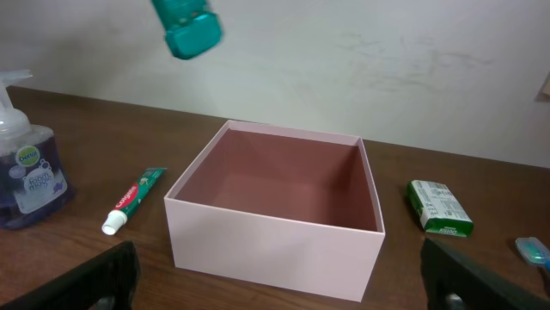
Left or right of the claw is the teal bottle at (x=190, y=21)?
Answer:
Left.
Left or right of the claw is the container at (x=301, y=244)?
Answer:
Right.
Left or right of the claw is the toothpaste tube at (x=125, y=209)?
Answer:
Left.
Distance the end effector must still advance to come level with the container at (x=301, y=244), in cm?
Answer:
Roughly 12.3 cm.
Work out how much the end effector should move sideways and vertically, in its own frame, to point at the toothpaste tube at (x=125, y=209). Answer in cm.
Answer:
Left: 18.1 cm; down: 13.1 cm.
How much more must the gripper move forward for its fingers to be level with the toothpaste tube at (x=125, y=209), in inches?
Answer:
Roughly 8.1 in.
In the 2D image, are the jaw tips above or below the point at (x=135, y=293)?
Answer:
Above.
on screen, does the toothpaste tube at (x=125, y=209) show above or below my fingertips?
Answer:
Above.
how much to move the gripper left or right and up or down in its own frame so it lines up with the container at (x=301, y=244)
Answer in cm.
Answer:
Right: 2.5 cm; down: 10.8 cm.
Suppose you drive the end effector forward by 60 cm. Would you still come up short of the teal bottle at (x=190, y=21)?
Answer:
No.
